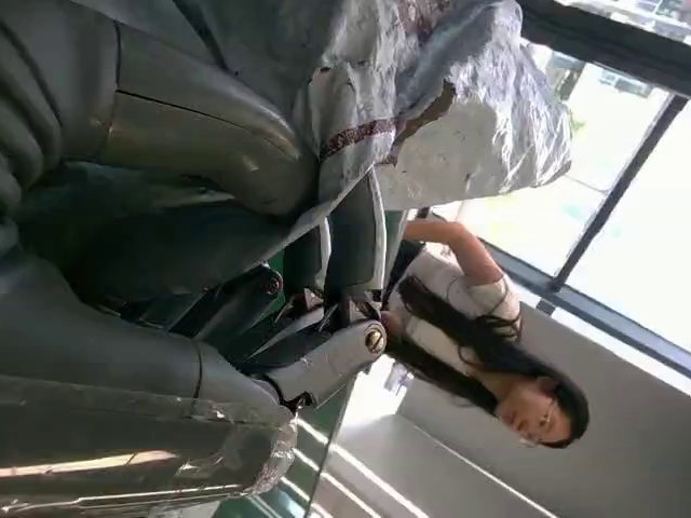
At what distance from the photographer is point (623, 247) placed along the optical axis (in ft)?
8.280

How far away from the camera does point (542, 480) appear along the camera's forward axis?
220.2cm

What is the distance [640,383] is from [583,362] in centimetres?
28.9

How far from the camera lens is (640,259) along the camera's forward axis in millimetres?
2500

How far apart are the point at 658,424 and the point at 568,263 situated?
0.922 m

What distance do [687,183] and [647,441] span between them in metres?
1.258

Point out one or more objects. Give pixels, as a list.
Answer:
- parcel (443, 97)

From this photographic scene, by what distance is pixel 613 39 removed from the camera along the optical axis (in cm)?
216.2

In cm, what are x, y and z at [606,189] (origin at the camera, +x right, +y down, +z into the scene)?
(136.5, -36.5, 245.5)

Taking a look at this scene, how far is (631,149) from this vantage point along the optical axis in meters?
2.313

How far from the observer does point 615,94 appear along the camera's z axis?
7.396 feet

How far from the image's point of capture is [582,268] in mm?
2697

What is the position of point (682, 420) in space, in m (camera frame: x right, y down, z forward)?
(1.658, 0.795, 2.291)

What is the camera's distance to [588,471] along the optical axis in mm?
2209

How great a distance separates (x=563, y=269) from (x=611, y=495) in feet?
3.906
